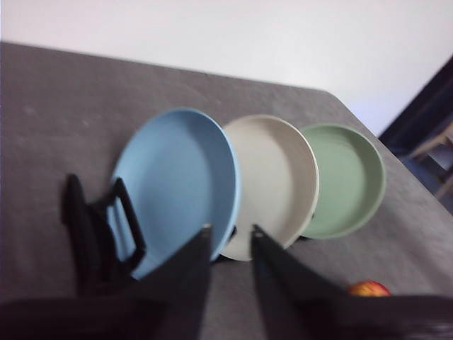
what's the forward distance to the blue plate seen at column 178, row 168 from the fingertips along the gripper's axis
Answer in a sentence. Depth-wise, along the approach, the blue plate lies in front of the fingers by 10 inches.
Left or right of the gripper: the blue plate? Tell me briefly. The blue plate lies to the gripper's left.
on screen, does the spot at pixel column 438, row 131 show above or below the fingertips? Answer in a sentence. The spot at pixel column 438, row 131 appears above the fingertips in the frame.
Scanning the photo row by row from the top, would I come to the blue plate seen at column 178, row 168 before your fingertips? Yes.
